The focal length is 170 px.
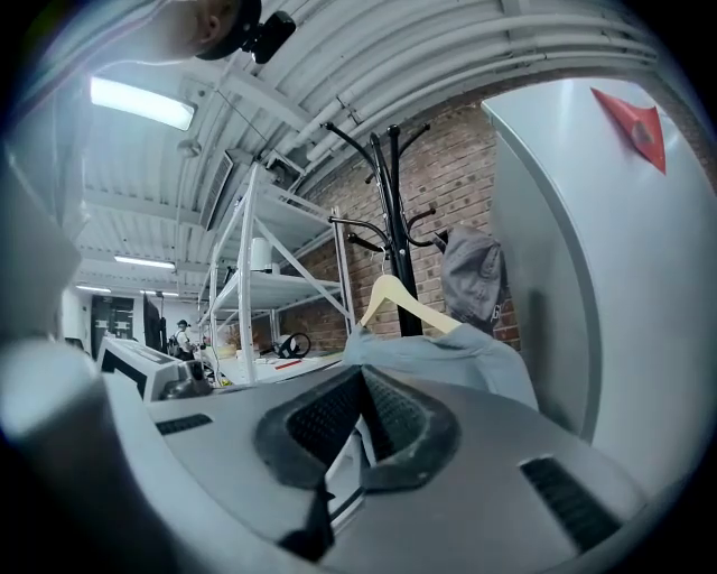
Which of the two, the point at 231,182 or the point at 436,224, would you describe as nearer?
the point at 436,224

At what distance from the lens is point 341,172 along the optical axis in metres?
1.307

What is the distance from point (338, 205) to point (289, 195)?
49.1cm

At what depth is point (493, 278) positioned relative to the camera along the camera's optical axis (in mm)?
251

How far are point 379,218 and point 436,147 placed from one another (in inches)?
22.76

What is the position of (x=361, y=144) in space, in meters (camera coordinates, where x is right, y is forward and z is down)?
(0.000, 1.189, -1.165)

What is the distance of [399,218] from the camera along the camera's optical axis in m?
0.376

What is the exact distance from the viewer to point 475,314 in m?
0.255

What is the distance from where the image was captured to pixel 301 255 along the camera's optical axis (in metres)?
1.464

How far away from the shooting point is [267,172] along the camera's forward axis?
4.098 feet

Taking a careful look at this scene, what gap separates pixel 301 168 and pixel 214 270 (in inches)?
45.72

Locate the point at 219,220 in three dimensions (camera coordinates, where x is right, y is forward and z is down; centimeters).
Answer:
(-183.9, 174.9, -81.7)

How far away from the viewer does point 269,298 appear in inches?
42.98

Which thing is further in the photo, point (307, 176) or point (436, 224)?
point (307, 176)

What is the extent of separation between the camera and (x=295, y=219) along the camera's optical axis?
3.283 feet

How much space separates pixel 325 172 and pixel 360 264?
1.049 meters

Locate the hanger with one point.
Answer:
(398, 302)

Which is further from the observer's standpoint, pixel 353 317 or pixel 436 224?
pixel 353 317
